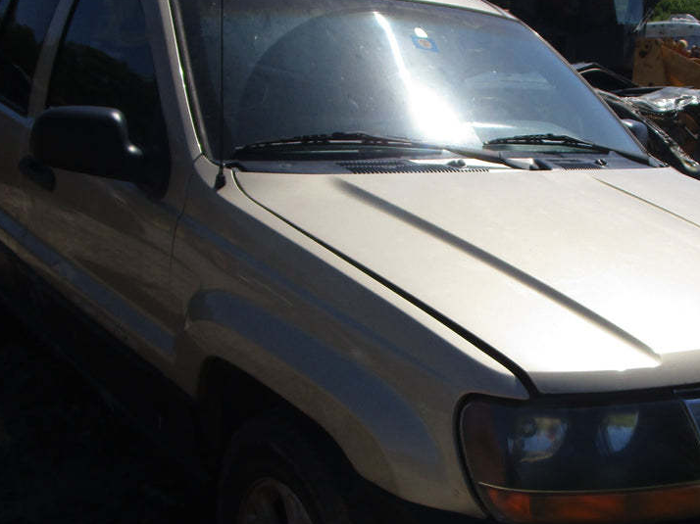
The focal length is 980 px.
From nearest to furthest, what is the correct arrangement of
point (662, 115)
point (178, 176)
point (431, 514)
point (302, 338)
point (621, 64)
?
point (431, 514) < point (302, 338) < point (178, 176) < point (662, 115) < point (621, 64)

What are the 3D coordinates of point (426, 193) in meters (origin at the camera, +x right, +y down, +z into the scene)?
(0.21, -0.19, 2.69)

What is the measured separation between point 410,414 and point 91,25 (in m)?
2.15

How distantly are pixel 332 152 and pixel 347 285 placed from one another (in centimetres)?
79

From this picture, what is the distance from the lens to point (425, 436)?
1.91 metres

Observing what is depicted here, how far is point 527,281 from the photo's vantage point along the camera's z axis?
219 centimetres

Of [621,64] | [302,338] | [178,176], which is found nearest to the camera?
[302,338]

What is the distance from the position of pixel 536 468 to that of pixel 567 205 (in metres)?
1.11

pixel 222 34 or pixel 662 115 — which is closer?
pixel 222 34

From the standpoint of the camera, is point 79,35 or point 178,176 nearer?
point 178,176

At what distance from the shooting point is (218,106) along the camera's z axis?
2.87m

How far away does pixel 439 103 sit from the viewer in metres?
3.17

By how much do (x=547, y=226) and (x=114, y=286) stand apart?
55.5 inches

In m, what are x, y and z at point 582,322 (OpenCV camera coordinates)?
(0.49, 0.13, 2.03)

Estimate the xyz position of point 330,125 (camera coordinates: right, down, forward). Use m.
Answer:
(-0.05, -0.40, 2.94)

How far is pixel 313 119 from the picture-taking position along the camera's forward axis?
294 cm

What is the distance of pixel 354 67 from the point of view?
122 inches

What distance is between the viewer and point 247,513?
2.57 meters

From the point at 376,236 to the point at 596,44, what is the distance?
1213 cm

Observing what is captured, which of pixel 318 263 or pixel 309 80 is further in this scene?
pixel 309 80

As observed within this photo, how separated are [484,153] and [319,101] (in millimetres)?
533

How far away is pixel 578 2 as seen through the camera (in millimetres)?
13609

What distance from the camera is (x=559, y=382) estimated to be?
72.7 inches
